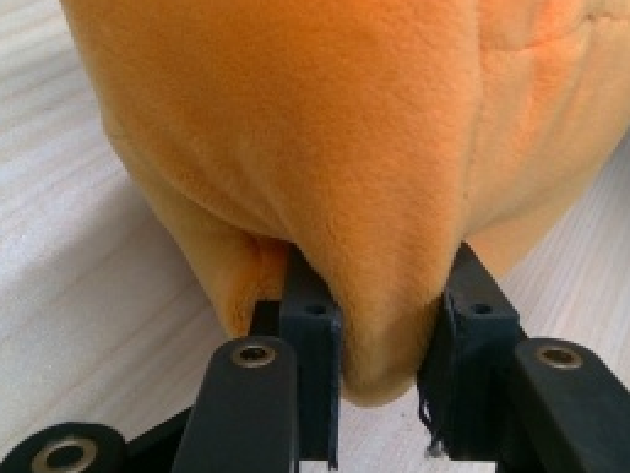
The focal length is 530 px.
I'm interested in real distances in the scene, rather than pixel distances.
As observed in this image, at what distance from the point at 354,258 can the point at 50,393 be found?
8.3 centimetres

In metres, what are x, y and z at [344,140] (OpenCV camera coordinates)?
(0.004, -0.013, 0.074)

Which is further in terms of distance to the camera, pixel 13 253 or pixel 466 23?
pixel 13 253

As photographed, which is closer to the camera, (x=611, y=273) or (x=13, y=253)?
(x=13, y=253)

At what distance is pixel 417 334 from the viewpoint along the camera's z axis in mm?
88

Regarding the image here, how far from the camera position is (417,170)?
7.5 cm

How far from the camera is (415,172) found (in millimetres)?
75

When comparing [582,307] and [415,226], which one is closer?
[415,226]

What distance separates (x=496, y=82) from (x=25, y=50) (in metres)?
0.150

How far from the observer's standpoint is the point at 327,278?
8.4cm

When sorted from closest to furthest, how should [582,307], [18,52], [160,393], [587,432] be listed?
[587,432] < [160,393] < [18,52] < [582,307]

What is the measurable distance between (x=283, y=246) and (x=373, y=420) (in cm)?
7.1

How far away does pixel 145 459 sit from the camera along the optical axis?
0.064 m

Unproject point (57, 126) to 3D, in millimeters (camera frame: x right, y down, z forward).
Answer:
(-75, -32, 158)

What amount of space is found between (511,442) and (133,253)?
0.109m

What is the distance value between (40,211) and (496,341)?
121mm

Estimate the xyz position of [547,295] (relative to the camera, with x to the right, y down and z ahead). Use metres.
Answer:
(0.088, 0.022, 0.197)

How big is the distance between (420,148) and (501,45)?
2.2 cm

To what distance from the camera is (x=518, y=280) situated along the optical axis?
19.5 cm

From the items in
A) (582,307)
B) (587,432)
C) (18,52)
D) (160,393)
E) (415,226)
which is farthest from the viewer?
(582,307)

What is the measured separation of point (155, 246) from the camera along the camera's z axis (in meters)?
0.149

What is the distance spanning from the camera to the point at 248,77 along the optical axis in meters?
0.073

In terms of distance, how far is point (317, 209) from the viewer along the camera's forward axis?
7.9 centimetres
